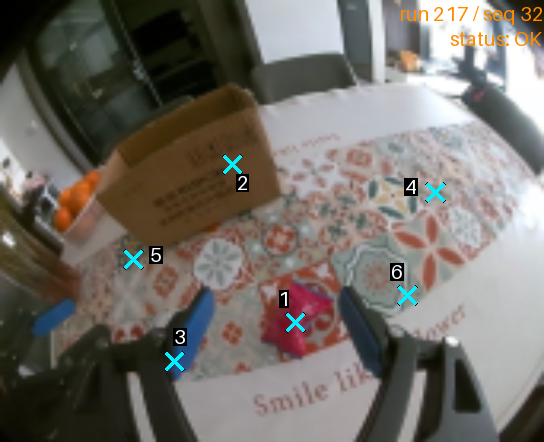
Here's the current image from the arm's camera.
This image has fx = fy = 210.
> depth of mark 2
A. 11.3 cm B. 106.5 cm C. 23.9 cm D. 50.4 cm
C
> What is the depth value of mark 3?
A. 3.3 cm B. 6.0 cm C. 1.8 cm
B
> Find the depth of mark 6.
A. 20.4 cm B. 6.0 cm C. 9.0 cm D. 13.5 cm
A
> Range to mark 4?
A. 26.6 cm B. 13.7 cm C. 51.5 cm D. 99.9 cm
A
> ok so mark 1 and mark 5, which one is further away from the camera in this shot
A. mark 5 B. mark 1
A
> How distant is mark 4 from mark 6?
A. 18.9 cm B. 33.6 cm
A
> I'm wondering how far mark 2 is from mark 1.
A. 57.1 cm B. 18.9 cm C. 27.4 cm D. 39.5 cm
B
